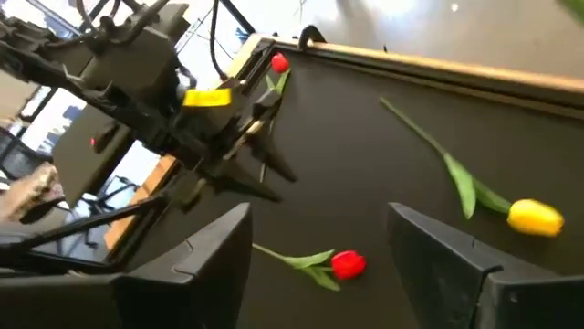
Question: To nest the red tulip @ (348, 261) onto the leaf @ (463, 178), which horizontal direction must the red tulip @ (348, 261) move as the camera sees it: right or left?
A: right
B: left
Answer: A

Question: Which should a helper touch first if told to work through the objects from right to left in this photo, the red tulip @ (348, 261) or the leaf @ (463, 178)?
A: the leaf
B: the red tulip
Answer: A

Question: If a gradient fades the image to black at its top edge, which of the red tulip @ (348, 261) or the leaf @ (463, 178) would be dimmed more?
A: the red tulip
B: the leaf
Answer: B

